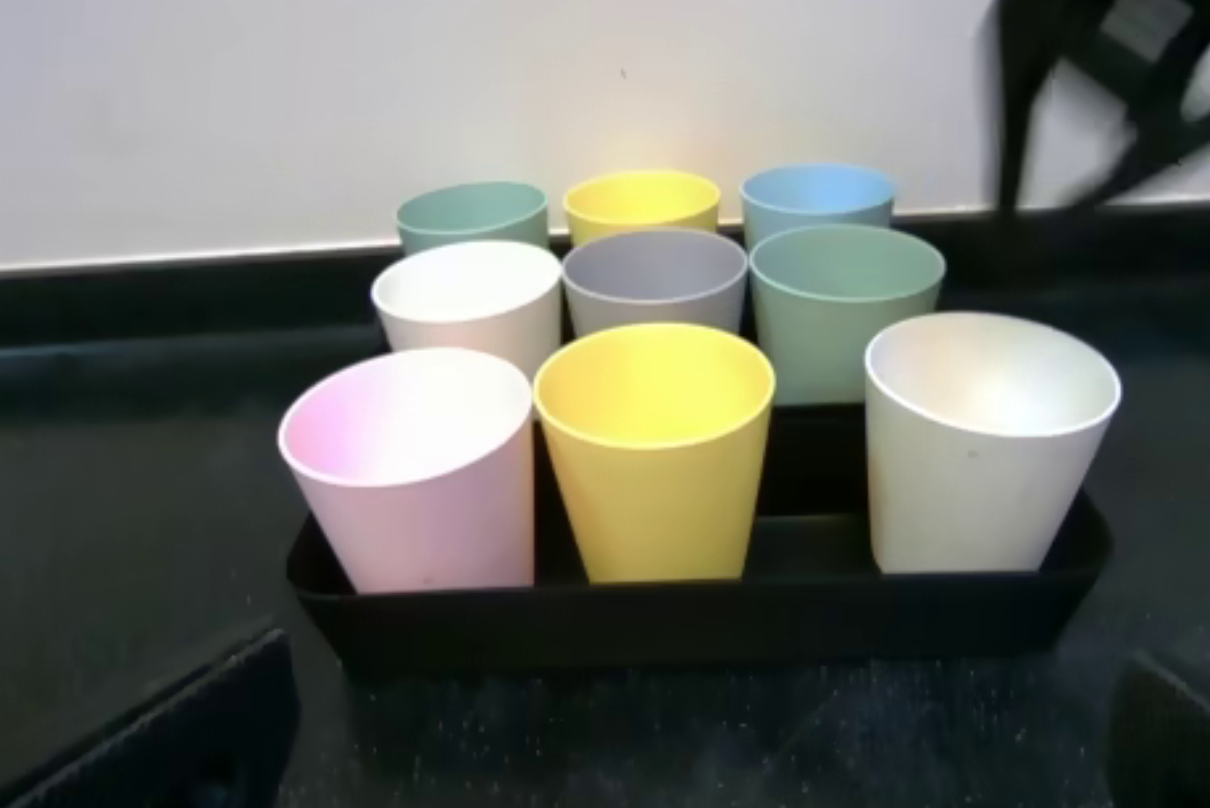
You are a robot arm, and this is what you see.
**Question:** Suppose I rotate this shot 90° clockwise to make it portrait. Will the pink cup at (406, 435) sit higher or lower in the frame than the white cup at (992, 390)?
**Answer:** Higher

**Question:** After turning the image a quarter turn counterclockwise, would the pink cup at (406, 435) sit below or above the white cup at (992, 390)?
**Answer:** Below

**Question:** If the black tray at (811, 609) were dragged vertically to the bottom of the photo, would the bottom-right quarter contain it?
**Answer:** Yes

